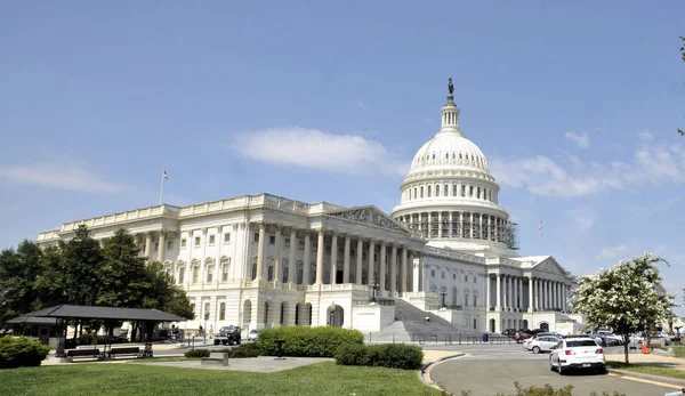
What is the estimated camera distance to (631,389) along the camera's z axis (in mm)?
25922

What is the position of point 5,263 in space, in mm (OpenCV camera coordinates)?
(-36848, 7108, 73188)

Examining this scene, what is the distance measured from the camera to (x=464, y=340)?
79562 millimetres

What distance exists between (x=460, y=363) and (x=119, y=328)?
45.9 metres

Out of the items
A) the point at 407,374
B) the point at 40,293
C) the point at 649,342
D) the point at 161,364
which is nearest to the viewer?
the point at 407,374

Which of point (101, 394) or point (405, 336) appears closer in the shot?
point (101, 394)

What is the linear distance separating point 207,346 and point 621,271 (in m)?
35.9

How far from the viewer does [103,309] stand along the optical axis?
156 ft

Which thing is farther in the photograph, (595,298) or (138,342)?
(138,342)

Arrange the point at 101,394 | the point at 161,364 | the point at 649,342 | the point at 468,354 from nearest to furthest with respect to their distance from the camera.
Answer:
the point at 101,394 → the point at 161,364 → the point at 468,354 → the point at 649,342

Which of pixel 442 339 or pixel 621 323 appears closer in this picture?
pixel 621 323

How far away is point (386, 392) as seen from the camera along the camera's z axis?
2348 centimetres

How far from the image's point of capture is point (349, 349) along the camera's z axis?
3544 cm

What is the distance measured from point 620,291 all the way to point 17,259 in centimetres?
6328

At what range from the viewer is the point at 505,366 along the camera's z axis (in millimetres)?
37375

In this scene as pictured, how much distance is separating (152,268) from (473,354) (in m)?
39.1

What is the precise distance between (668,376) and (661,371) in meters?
2.56

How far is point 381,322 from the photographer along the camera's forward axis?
7919cm

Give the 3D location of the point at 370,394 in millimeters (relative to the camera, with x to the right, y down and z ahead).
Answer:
(955, 6704, 22875)

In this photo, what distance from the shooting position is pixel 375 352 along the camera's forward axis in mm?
34562

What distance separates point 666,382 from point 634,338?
4587 centimetres

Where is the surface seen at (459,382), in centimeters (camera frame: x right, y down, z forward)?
(501, 791, 2867)

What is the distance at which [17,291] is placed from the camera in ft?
234
